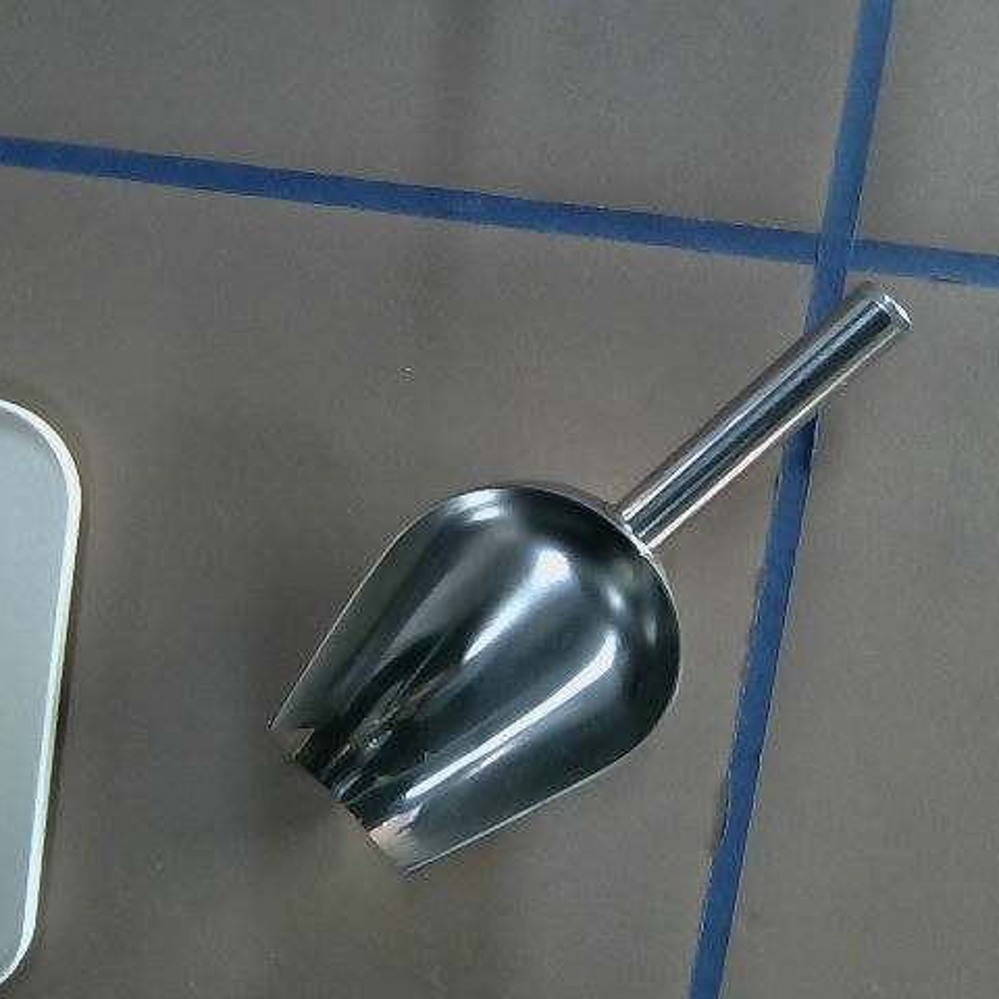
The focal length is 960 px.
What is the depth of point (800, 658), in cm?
32.6
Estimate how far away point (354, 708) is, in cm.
31.9
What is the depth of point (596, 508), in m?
0.282
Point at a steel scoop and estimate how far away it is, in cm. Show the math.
Location: (502, 656)
Edge pixels: (348, 809), (872, 285)
Apparent size = sqrt((872 - 348)^2 + (809 - 285)^2) = 741 px
Physical size: about 23.3 cm
Depth = focal length * physical size / apparent size = 960 * 23.3 / 741 = 30.2 cm
